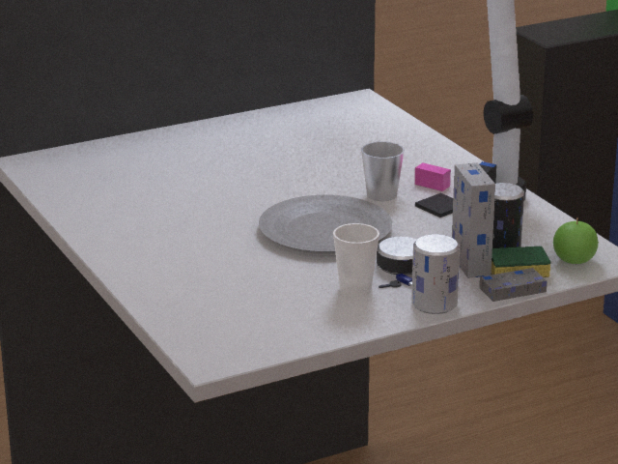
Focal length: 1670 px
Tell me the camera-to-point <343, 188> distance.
About 312 cm.

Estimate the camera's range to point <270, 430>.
About 385 cm.

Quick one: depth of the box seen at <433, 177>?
About 311 cm.

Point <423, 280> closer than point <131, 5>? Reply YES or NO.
YES.

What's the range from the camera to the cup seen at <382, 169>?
About 304 cm.

